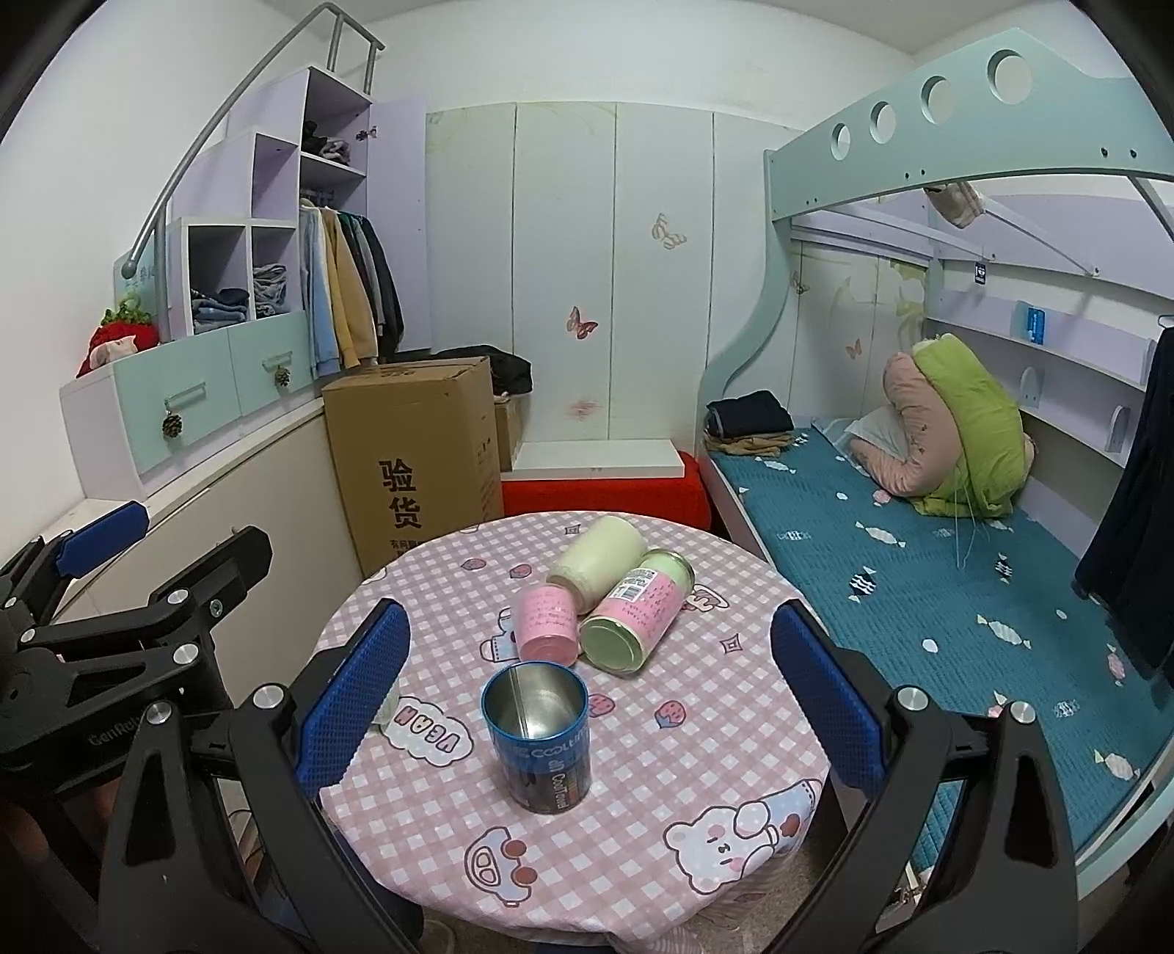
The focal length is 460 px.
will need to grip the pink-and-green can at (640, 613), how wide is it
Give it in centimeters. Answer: Something like 6.7 cm.
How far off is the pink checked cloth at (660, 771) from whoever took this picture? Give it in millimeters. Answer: Depth: 299 mm.
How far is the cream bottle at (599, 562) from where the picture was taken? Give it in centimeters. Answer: 47.1 cm.
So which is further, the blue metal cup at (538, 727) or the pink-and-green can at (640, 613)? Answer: The more distant is the pink-and-green can.
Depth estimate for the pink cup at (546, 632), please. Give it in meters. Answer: Somewhere near 0.386 m.
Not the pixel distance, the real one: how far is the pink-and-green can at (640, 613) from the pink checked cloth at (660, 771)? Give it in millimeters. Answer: Around 144 mm, point to point.
